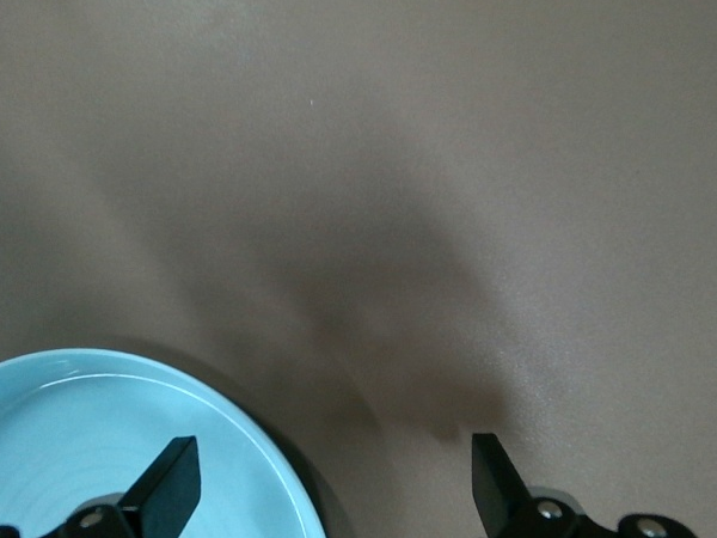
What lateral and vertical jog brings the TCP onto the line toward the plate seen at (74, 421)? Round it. left 10 cm, up 0 cm
